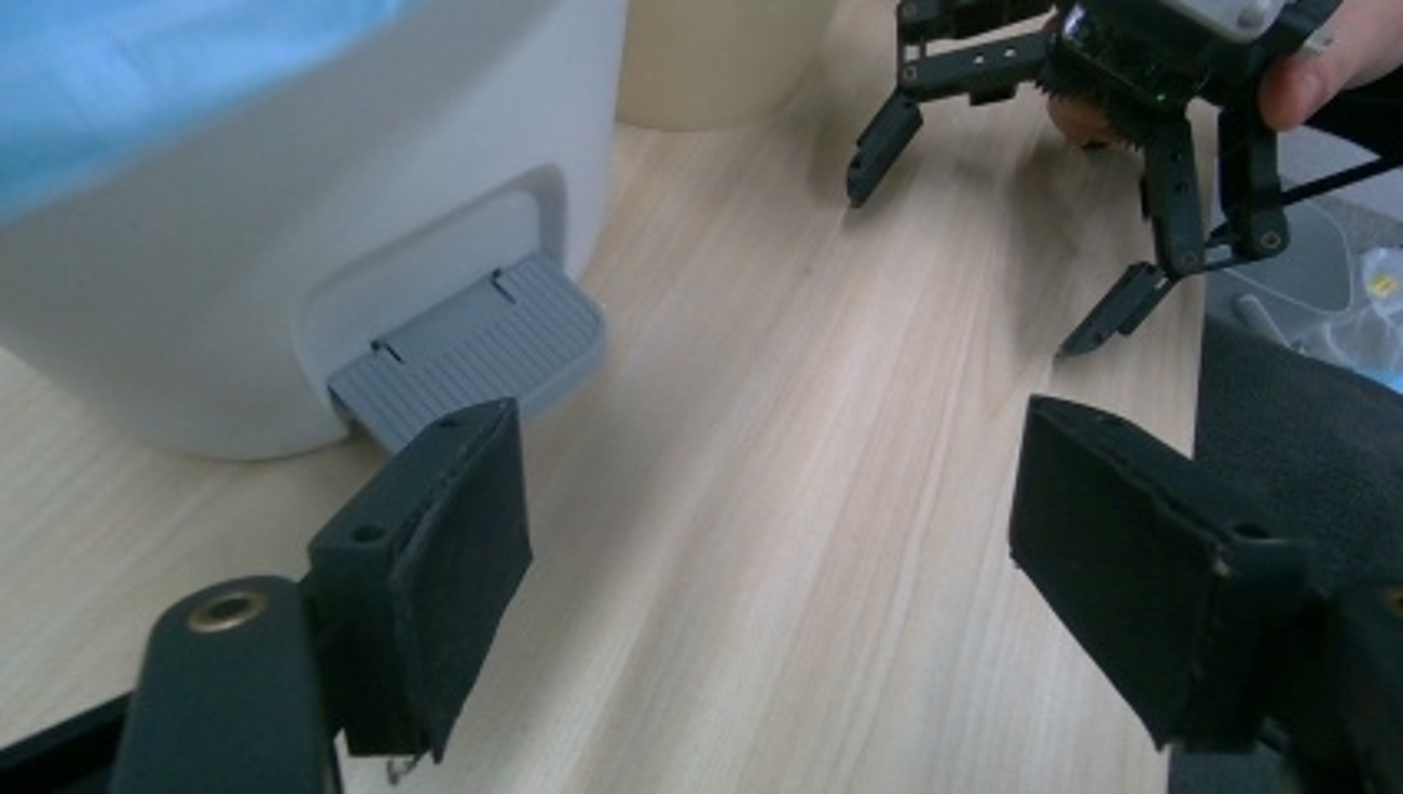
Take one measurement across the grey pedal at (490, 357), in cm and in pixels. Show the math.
True size ≈ 6.7 cm
Edges: (368, 427), (592, 299)
Apparent size = √((592 − 368)² + (427 − 299)²) = 258 px
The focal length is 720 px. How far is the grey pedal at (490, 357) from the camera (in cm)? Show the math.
Depth = focal length × true size ÷ apparent size = 720 × 6.7 ÷ 258 = 18.7 cm
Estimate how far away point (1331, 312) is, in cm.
82.8
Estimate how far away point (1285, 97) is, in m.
0.204
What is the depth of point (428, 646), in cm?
7.0
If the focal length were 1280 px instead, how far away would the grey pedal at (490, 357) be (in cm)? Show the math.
Depth = focal length × true size ÷ apparent size = 1280 × 6.7 ÷ 258 = 33.2 cm
